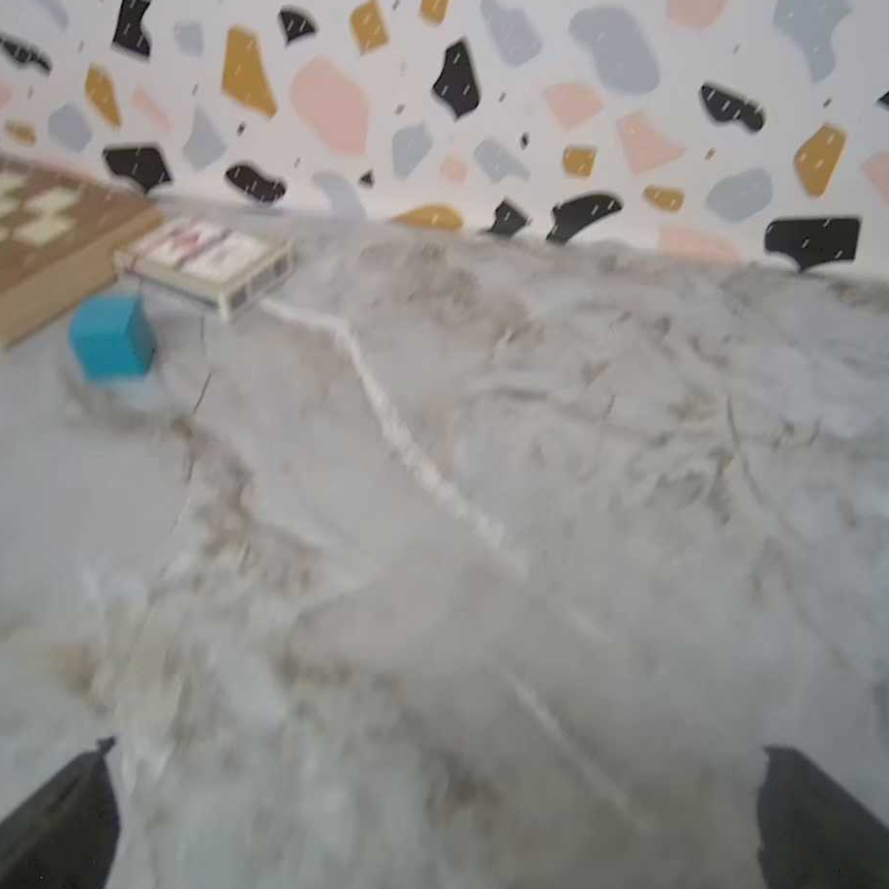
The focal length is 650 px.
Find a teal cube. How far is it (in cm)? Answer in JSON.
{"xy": [114, 343], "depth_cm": 32.0}
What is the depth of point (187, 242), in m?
0.39
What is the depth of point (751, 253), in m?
0.44
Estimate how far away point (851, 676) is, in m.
0.22
